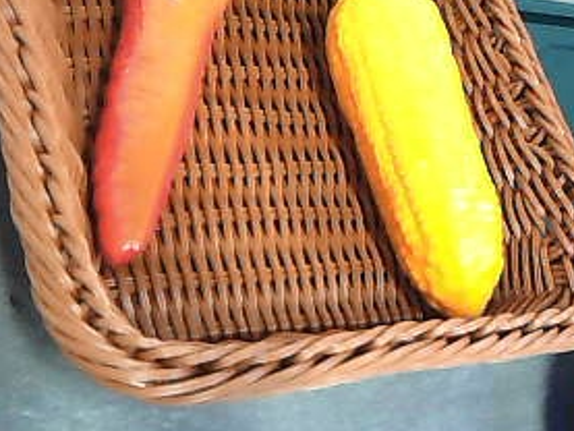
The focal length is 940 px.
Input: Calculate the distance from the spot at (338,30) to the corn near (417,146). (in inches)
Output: Estimated: 2.3 inches.
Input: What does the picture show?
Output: It shows a brown woven basket holding a yellow corn-like item and an orange-red carrot-like item.
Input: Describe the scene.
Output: A brown woven basket sits on a grey surface. Inside it are a yellow item that looks like an ear of corn on the right and a tapered orange-red item that looks like a carrot on the left. Both are cut off by the top edge of the picture.
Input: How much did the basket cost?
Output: The photo can't show what the basket cost.
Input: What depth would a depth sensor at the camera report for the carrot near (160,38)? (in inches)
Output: Roughly 13.1 inches from the viewpoint.
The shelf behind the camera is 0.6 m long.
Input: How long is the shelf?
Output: 0.6 m
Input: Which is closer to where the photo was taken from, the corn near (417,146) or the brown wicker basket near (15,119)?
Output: That's the brown wicker basket.
